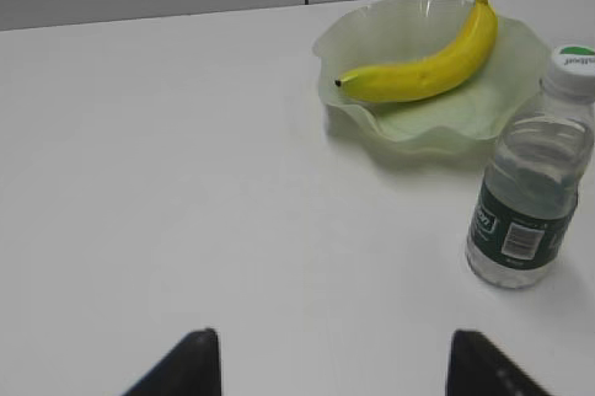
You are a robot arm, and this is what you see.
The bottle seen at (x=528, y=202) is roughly 2.0in across.
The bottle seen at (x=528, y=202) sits 14.3in from the camera.
